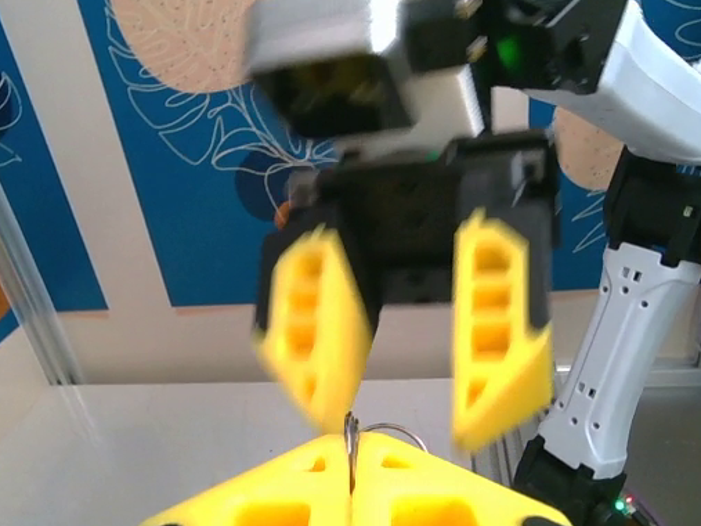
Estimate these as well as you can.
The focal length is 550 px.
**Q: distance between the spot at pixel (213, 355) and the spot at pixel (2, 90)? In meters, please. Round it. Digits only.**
0.49

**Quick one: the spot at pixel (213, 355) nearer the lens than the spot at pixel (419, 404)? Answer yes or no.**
No

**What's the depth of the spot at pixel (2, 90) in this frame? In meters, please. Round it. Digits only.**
0.73

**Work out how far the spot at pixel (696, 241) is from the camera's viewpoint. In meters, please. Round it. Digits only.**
0.39

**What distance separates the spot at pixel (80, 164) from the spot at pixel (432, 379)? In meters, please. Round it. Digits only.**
0.60

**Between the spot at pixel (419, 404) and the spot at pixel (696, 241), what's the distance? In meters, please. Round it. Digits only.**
0.47

